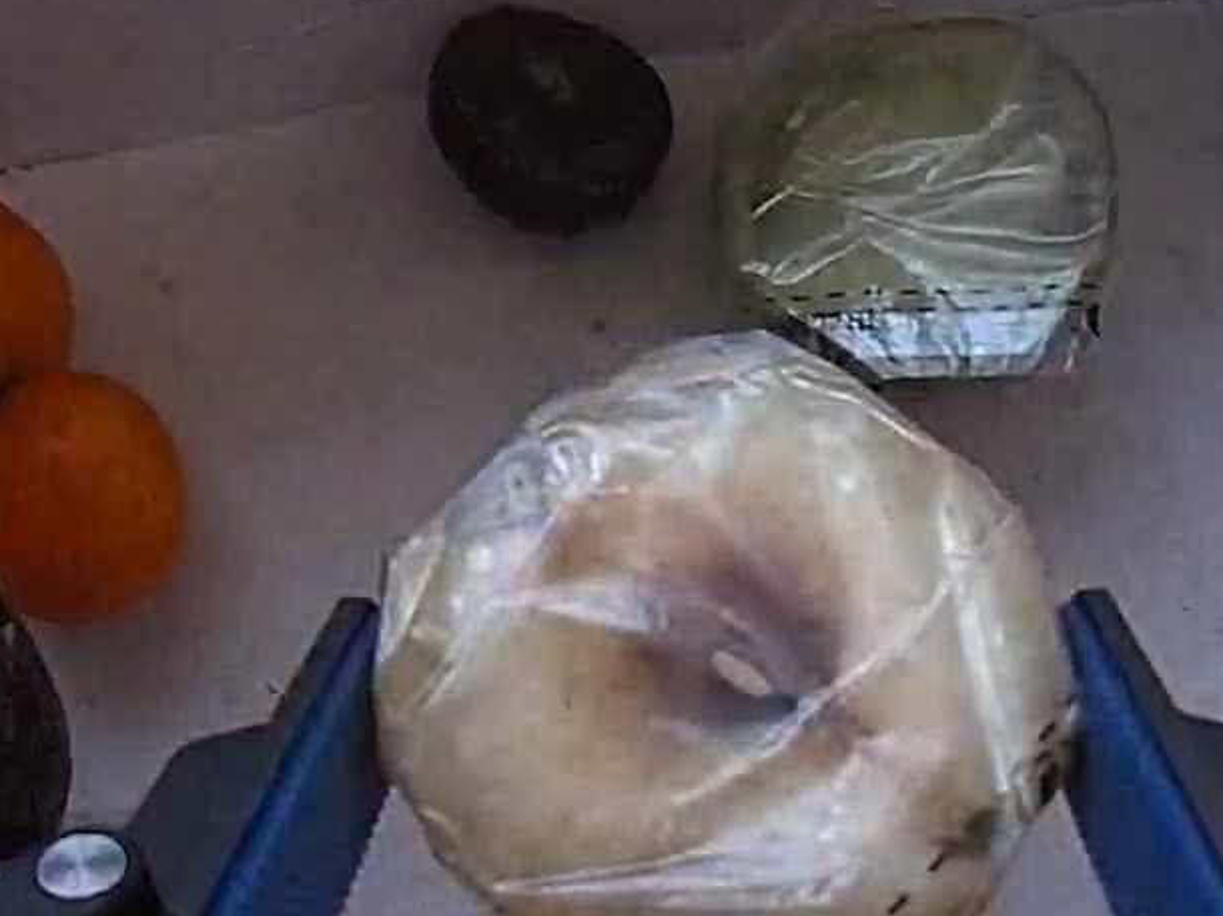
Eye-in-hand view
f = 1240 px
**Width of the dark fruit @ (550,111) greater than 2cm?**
Yes.

